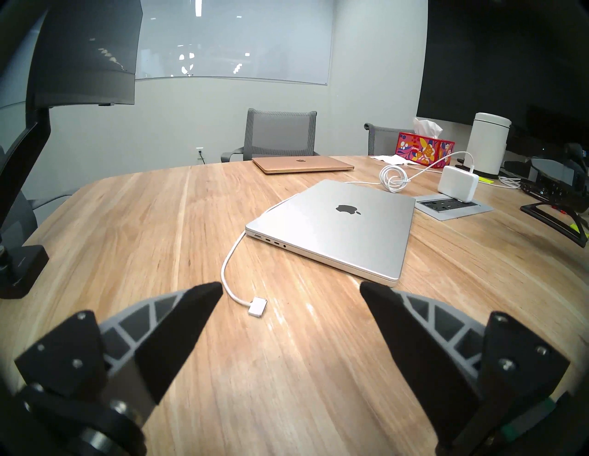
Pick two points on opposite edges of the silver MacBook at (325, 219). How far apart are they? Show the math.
Actual size ≈ 21.7 cm
Edges: (277, 206), (407, 243)
Size in pixels = √((407 - 277)² + (243 - 206)²) = 135 px
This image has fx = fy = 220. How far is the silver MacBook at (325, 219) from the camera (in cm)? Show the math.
Depth = focal length × actual size / size in pixels = 220 × 21.7 / 135 = 35.4 cm
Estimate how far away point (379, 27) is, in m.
1.614
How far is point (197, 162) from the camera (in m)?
2.243
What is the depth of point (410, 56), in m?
1.469
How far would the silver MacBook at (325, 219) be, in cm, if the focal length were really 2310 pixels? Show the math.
Depth = focal length × actual size / size in pixels = 2310 × 21.7 / 135 = 371.3 cm
